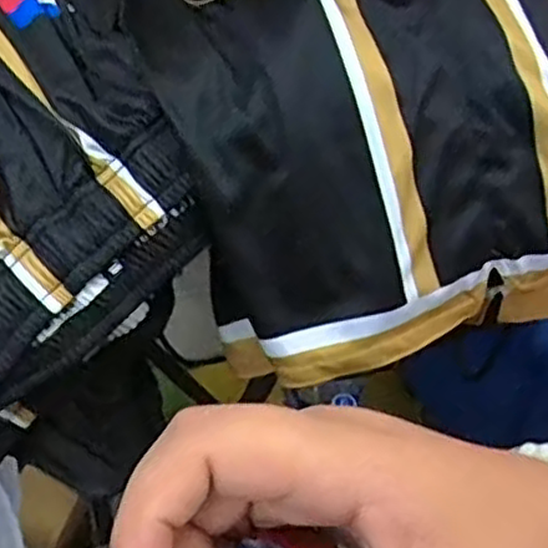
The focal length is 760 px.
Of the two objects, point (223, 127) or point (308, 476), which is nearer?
point (308, 476)

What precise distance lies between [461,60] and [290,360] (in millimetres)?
205

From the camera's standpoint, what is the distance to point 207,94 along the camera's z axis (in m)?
0.43

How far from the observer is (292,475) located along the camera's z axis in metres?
0.18

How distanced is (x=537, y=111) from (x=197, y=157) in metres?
0.21

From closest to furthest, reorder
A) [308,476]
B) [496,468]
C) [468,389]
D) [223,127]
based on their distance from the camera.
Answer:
1. [308,476]
2. [496,468]
3. [223,127]
4. [468,389]

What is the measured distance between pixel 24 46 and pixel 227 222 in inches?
5.96

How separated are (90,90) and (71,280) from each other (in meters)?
0.11

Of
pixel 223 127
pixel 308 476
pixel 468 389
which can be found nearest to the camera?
pixel 308 476

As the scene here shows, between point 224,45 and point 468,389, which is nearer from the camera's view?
point 224,45

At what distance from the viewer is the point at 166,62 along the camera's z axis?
0.43 m

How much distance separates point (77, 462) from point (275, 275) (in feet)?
0.68

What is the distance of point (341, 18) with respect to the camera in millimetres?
441

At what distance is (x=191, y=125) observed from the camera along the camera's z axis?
0.42 m

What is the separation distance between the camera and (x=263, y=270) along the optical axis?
1.461ft

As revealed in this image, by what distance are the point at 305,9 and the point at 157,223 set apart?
0.15 meters

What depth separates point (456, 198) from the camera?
1.480 ft

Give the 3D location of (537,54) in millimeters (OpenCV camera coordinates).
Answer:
(162, -135, 460)

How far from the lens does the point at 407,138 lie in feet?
1.44

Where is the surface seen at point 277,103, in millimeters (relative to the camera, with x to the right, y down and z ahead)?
(2, -97, 428)

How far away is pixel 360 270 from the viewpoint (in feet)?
1.47

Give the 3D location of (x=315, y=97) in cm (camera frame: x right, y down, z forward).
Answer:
(2.4, -10.1, 43.2)

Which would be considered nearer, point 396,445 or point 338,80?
point 396,445
